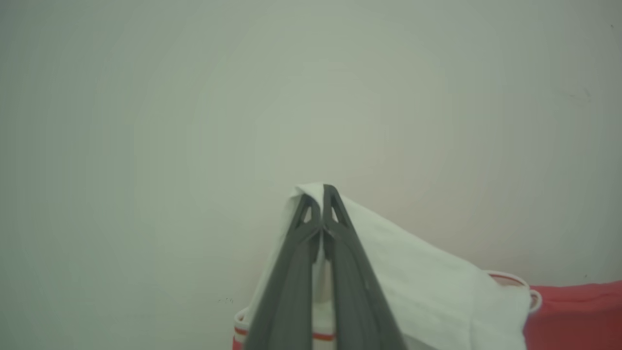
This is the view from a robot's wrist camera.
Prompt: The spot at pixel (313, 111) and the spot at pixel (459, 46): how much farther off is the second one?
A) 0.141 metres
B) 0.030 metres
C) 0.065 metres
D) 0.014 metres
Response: C

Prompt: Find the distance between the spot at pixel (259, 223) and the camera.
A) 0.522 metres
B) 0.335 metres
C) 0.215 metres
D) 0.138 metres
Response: C

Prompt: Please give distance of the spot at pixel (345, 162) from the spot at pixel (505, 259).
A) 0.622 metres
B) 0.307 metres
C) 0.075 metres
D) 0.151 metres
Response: B

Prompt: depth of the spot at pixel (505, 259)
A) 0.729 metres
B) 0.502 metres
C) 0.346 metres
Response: C

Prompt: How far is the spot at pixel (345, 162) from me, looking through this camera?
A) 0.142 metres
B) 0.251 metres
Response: B

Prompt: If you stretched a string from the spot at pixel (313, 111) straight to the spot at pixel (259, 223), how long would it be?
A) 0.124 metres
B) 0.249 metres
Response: A

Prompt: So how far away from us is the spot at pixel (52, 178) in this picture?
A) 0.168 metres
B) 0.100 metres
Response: A

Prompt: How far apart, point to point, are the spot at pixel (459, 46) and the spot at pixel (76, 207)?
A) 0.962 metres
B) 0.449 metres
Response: B

